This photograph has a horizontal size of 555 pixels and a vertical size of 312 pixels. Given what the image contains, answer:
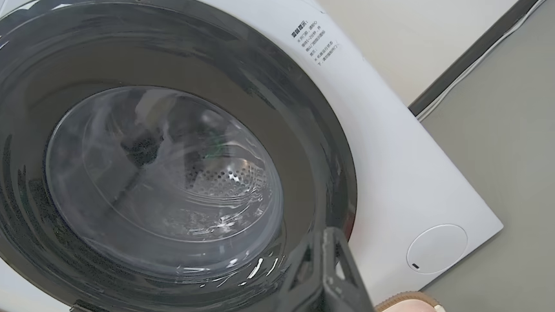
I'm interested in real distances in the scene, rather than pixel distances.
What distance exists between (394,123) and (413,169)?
0.077 meters

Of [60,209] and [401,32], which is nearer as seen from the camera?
[60,209]

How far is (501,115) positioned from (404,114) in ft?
1.419

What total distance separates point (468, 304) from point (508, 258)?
3.94 inches

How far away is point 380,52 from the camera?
790 millimetres

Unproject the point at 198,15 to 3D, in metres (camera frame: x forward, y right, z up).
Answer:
(0.304, -0.070, 0.125)

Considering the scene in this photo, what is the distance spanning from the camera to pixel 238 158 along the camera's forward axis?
1.451ft

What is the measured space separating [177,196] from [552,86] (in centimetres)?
74.1

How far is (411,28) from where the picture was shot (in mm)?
767

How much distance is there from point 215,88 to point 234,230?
228 mm

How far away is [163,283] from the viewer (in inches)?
19.17

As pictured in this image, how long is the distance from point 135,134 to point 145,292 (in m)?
0.243

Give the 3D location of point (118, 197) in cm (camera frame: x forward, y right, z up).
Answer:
(46.4, -22.1, -6.0)

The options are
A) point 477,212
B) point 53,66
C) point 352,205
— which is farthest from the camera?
point 477,212

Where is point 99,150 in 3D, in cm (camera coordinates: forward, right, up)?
(42.2, -22.1, 0.6)

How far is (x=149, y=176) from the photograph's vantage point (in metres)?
0.457

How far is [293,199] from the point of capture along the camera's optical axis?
40.6cm

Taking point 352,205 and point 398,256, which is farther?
point 398,256

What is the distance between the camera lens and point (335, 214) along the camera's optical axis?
0.401m

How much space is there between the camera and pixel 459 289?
1.597ft

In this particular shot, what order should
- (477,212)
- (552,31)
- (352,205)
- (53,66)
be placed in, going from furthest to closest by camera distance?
(552,31) > (477,212) > (352,205) > (53,66)

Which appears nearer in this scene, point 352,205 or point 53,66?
point 53,66

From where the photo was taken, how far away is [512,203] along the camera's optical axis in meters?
0.502
